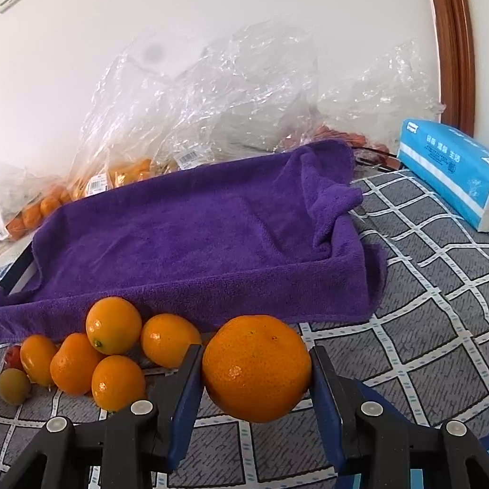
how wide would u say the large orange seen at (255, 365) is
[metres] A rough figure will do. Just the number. 0.04
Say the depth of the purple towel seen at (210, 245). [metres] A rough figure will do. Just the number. 0.24
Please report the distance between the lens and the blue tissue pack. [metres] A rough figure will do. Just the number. 0.18
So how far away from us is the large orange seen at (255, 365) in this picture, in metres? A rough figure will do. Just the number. 0.09
